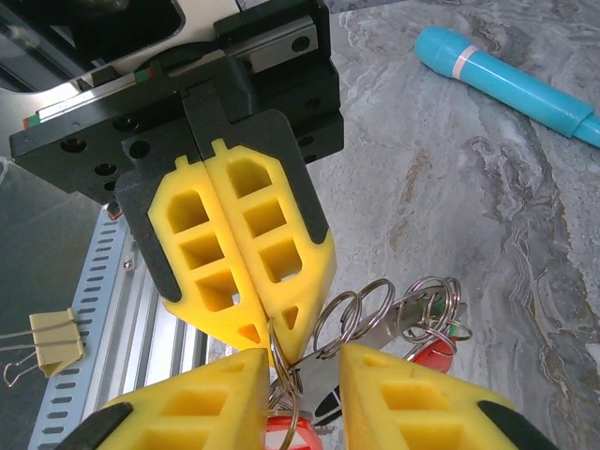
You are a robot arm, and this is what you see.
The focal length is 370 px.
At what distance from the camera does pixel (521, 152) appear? Around 36.1 cm.
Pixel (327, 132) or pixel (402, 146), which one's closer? Pixel (327, 132) is the nearer one.
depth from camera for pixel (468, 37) 47.5 cm from the camera.
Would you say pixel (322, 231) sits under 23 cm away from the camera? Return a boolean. true
